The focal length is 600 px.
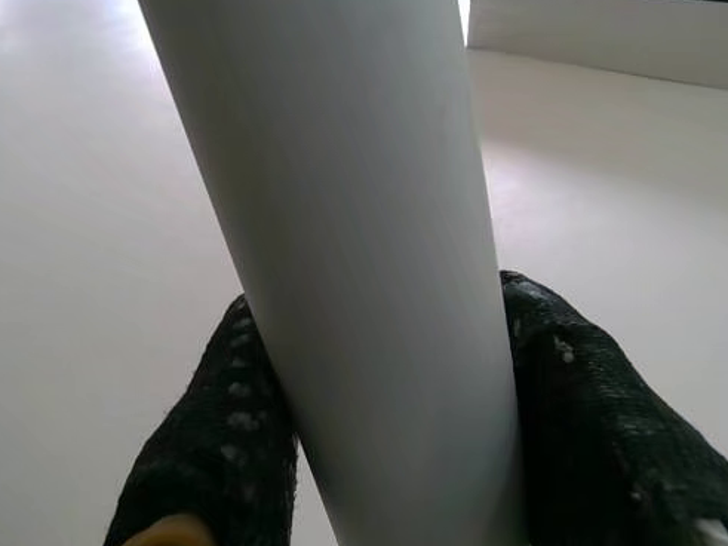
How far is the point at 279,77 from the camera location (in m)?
0.054

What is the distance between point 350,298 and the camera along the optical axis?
61 millimetres

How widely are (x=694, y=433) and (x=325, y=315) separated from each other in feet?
0.127

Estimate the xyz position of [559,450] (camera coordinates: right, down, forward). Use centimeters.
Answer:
(2.1, 1.9, 6.6)

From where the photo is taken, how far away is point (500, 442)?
0.233 feet

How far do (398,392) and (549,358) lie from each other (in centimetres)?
1.8

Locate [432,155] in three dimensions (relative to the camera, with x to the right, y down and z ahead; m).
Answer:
(0.007, -0.012, 0.060)

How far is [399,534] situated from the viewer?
7.4cm

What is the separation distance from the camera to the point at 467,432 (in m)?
0.068

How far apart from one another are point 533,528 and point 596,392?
0.074ft

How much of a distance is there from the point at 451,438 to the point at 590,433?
1.5cm

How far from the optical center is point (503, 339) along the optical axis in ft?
0.229

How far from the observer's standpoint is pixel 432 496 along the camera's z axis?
71mm

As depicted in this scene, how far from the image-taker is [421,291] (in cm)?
6.2

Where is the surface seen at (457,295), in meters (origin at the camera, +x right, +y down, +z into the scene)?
(0.010, 0.002, 0.064)

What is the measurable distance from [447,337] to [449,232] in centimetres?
1.1

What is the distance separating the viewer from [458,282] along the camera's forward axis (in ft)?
0.209
